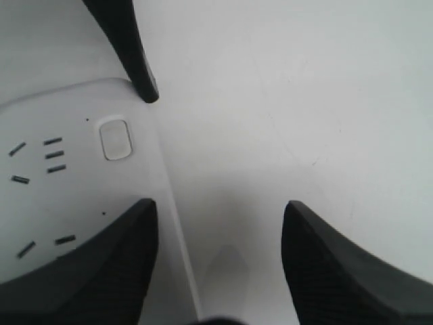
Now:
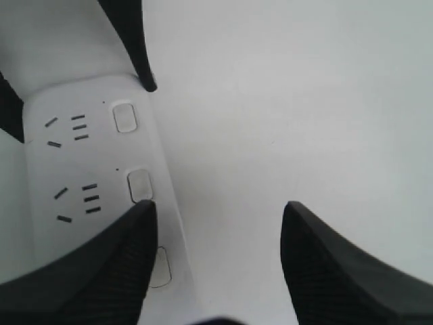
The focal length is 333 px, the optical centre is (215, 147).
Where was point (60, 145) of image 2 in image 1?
[28, 181]
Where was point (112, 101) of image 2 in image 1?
[99, 118]
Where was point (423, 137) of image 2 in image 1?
out of view
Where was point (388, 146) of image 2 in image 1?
out of view
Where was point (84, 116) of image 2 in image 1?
[61, 139]
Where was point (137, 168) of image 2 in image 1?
hidden
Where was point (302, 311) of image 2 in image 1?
on the gripper
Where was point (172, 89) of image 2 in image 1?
[180, 97]
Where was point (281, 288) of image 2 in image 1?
out of view
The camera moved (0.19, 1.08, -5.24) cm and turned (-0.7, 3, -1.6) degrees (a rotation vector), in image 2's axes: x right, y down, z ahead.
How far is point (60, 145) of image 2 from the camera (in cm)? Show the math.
Same point in image 1: (28, 181)
Lens distortion: small
Without the rotation = (28, 181) rotated by (0.7, -3, 1.6) degrees = (4, 172)
Disparity in x = 4 - 60 = -56 px
Pixels from centre = 4 - 215 = -211 px
Depth = (focal length * move right - pixels from centre * move ahead) / disparity = (333 * 0.19 - (-211) * (-5.24)) / (-56) = (63.27 - 1105.64) / (-56) = -1042.37 / (-56) = 18.6 cm
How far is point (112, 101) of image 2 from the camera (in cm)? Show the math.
Same point in image 1: (99, 118)
Lens distortion: small
Without the rotation = (99, 118) rotated by (0.7, -3, 1.6) degrees = (80, 110)
Disparity in x = 80 - 112 = -32 px
Pixels from centre = 80 - 215 = -135 px
Depth = (focal length * move right - pixels from centre * move ahead) / disparity = (333 * 0.19 - (-135) * (-5.24)) / (-32) = (63.27 - 707.4) / (-32) = -644.13 / (-32) = 20.1 cm
